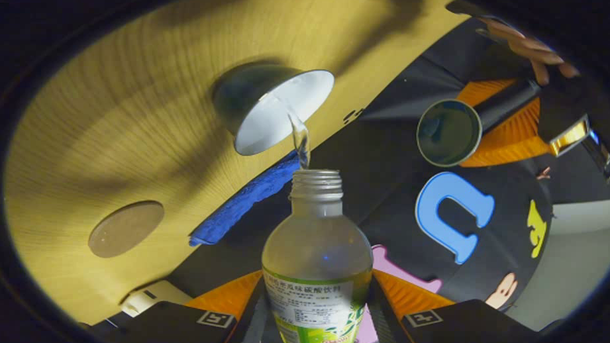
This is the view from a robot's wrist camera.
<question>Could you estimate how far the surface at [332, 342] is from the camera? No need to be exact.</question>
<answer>About 3 inches from the camera.</answer>
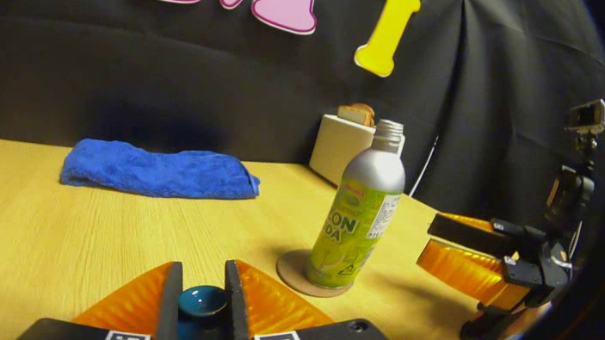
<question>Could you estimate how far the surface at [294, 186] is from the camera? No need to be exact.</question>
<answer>About 23 inches from the camera.</answer>
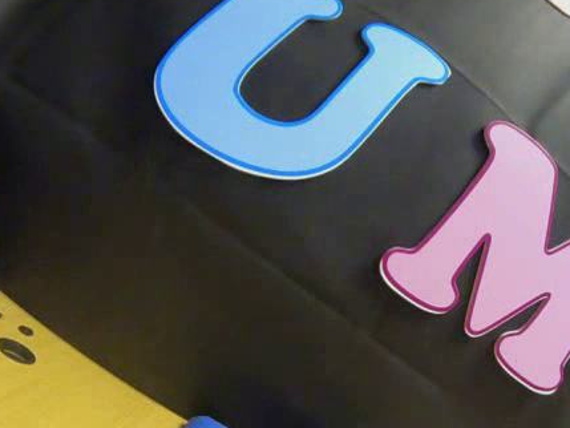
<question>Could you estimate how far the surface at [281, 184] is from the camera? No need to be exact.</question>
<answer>About 21 inches from the camera.</answer>
